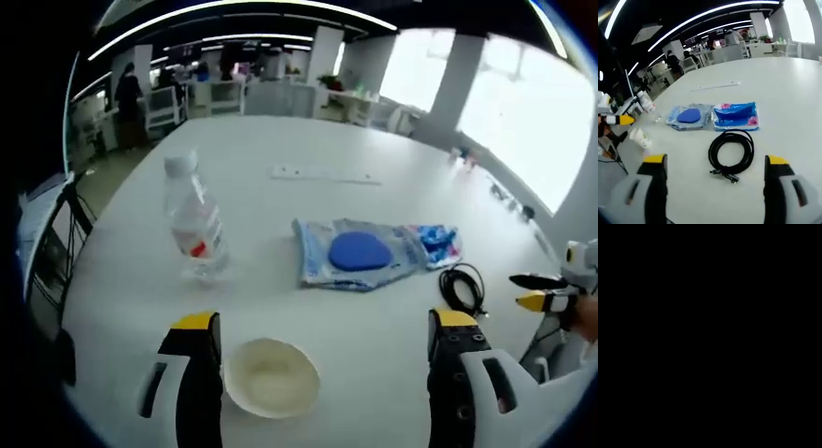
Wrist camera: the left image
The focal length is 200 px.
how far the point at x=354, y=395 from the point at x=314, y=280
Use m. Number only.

0.162

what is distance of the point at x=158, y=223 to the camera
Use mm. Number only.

282

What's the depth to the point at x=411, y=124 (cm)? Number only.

249.0

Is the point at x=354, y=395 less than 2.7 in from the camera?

No

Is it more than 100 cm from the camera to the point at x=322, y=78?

Yes

